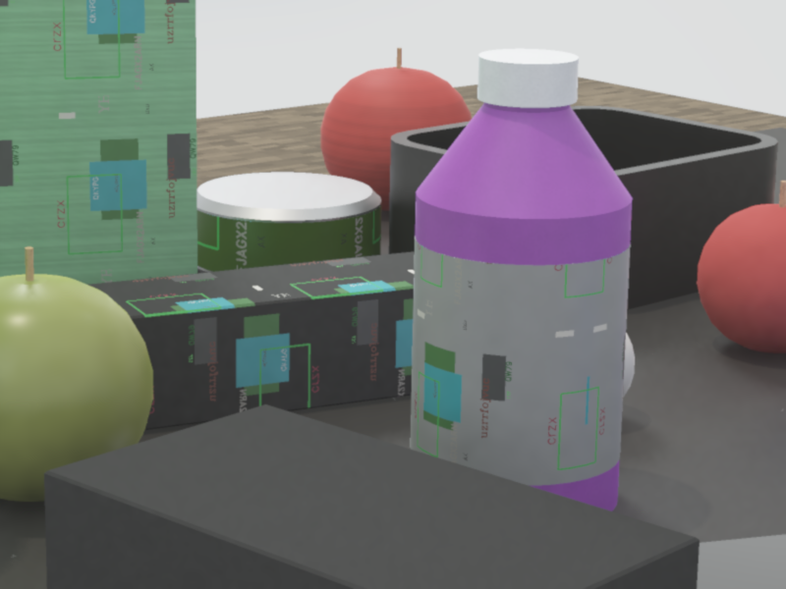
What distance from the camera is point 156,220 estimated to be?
32.55 inches

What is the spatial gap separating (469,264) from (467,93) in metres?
6.157

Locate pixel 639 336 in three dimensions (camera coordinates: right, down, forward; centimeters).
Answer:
(9.8, 1.7, 86.6)

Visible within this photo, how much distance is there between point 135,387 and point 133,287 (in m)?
0.113

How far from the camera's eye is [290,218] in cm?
91.6

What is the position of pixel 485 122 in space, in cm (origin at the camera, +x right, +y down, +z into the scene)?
(2.8, -5.1, 64.5)

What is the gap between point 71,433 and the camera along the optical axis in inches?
25.25

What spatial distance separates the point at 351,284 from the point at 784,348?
0.177m

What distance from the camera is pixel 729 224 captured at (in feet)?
2.741

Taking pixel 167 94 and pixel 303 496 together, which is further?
pixel 167 94

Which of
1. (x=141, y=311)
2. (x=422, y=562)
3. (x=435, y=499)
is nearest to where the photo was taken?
(x=422, y=562)

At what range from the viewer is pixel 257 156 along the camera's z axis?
5.734 m

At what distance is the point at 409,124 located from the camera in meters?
1.036

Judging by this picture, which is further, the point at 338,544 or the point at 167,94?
the point at 167,94

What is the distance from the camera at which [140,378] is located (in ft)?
2.165

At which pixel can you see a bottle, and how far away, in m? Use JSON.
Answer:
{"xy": [523, 289], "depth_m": 0.634}

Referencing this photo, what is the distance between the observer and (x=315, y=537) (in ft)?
1.767

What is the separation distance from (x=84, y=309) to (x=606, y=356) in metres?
0.158
